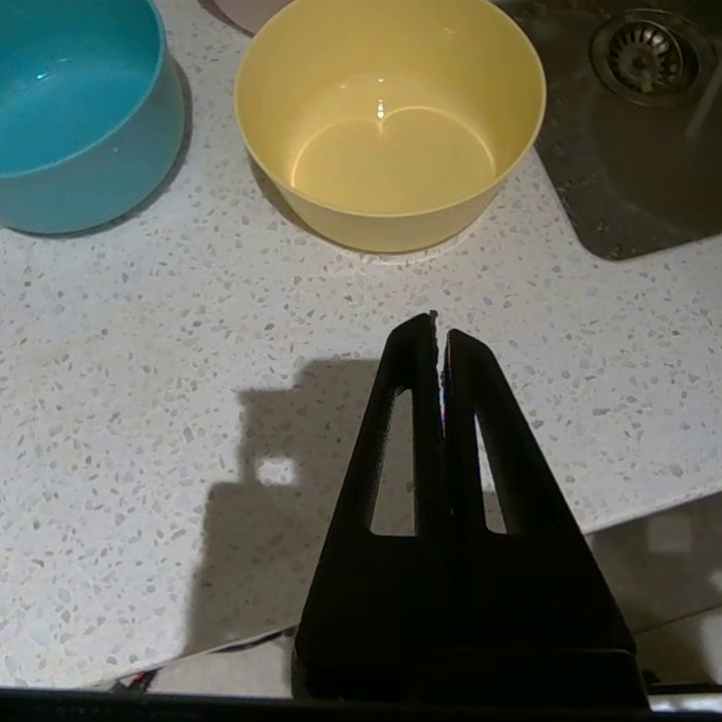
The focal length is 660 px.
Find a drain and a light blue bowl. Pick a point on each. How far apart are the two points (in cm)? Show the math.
Drain: at (651, 51), depth ≈ 32.4 cm
Light blue bowl: at (27, 86), depth ≈ 31.5 cm
Difference across the image ≈ 30.8 cm
Depth difference = 32.4 - 31.5 = 0.9 cm
Distance = sqrt(difference across the image^2 + depth difference^2) = sqrt(30.8^2 + 0.9^2) = 30.8 cm
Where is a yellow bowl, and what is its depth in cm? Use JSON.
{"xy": [392, 86], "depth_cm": 31.4}
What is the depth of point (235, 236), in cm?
29.8
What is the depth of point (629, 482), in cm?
25.2
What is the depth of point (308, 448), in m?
0.262
